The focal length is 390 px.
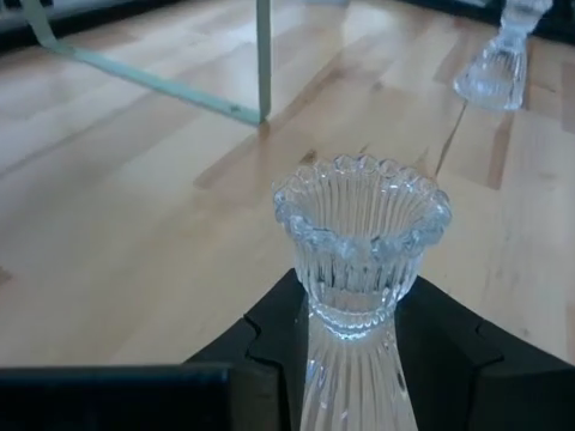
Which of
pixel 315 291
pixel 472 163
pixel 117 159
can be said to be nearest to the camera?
pixel 315 291

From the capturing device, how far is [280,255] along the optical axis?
20.3 centimetres

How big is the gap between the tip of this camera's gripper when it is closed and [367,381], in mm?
59

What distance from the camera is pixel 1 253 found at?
7.58 inches

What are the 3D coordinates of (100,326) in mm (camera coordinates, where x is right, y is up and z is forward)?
(-78, -47, 168)

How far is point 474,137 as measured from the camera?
0.312 metres

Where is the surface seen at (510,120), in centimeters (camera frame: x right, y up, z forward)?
(20.5, 8.7, 34.0)

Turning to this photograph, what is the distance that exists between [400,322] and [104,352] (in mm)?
124

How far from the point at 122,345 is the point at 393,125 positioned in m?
0.251

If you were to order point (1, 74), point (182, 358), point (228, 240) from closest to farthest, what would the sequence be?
point (182, 358), point (228, 240), point (1, 74)

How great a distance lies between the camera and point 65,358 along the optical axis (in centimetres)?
15.7

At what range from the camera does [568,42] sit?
525 mm

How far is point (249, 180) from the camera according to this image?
0.246 metres

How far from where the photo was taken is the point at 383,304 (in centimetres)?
9.2

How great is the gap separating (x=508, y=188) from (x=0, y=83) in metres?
0.384

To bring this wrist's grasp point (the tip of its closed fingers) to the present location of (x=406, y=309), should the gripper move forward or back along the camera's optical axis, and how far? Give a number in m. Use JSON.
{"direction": "back", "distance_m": 0.021}

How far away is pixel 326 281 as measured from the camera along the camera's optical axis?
8.8 cm

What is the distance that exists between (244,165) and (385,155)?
0.103m

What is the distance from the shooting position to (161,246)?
20.2cm

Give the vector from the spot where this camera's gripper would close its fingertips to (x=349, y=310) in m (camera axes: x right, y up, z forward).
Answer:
(-0.003, -0.003, -0.014)

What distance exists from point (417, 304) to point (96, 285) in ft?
0.504

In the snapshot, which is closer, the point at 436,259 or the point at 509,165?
the point at 436,259

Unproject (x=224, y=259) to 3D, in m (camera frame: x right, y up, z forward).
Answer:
(-0.031, -0.022, 0.199)

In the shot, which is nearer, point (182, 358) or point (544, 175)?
point (182, 358)

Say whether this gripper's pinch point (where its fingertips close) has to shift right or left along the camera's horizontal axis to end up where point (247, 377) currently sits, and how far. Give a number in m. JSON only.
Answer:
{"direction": "left", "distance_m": 0.023}

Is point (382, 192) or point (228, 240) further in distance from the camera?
point (228, 240)
